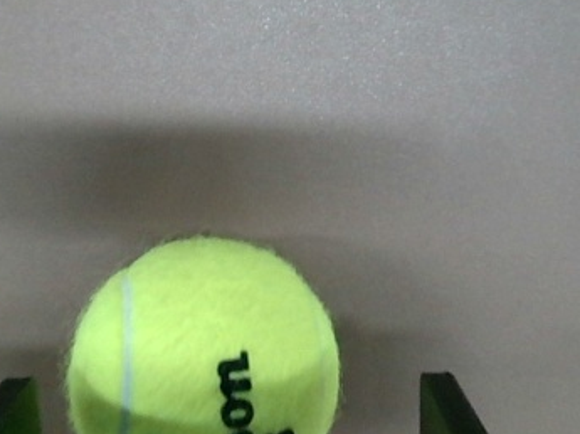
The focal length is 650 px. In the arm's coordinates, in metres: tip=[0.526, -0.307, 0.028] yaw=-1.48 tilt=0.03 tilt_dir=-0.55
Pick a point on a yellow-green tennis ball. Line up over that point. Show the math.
Yellow-green tennis ball: at (200, 377)
Spot straight below the gripper: (231, 406)
Gap right in the image ≈ -0.005 m
Gap up in the image ≈ 0.019 m
Image right, in the arm's axes = (cos(yaw), sin(yaw)) = (cos(-1.48), sin(-1.48)) = (0.091, -0.996)
Image up, in the arm's axes = (-sin(yaw), cos(yaw)) = (0.996, 0.091)
Move = gap right × image right + gap up × image up = -0.005 × (0.091, -0.996) + 0.019 × (0.996, 0.091) = (0.018, 0.007) m
Target = tip + move = (0.526, -0.307) + (0.018, 0.007) = (0.544, -0.300) m
Length of the move = √(0.018² + 0.007²) = 0.019 m
Lined up before moving (within 0.02 m)? 0.019 < 0.02, so yes
